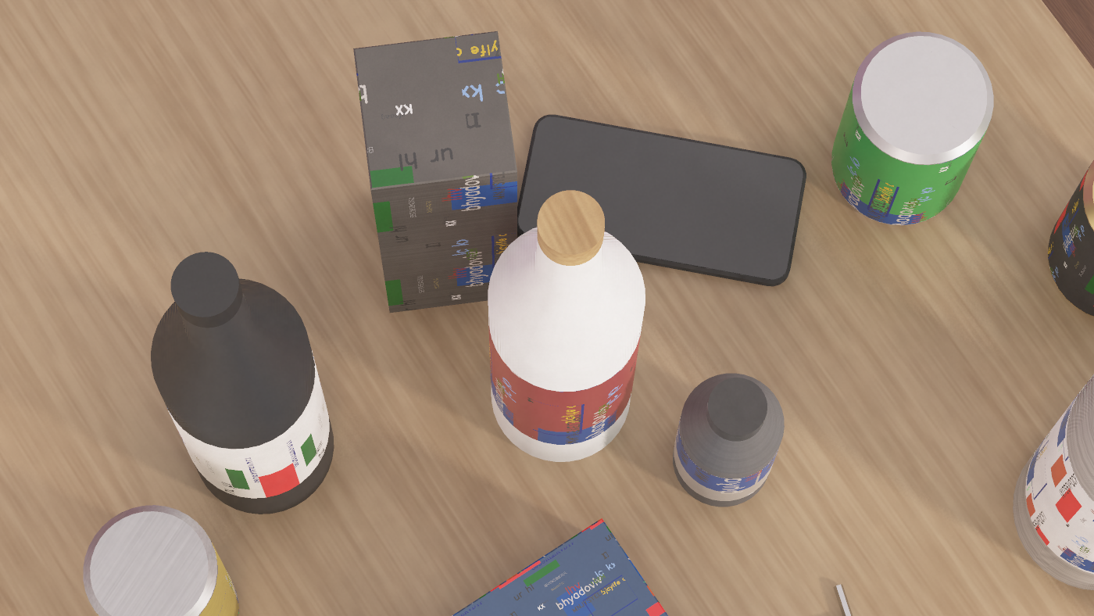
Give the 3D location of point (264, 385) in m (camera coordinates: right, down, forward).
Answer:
(-0.132, 0.036, 1.322)

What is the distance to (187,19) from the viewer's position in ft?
5.238

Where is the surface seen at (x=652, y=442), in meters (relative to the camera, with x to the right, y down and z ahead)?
(0.057, 0.073, 1.530)

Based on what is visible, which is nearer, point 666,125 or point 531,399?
point 531,399

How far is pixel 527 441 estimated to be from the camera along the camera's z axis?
59.12 inches

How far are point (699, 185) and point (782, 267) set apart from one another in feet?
0.214

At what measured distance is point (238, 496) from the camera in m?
1.477

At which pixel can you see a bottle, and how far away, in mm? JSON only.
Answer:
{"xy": [242, 387], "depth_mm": 1315}

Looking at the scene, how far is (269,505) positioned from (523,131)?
10.12 inches

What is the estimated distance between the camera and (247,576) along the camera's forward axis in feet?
4.944

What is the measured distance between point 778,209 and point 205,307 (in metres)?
0.430

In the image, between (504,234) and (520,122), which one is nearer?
(504,234)

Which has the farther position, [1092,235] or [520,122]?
[520,122]

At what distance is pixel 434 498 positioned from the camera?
4.987 feet

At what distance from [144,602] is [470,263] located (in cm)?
25.1

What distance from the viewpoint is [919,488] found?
1.524m

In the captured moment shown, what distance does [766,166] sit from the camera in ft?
5.139

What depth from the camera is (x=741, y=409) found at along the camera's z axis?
4.652ft
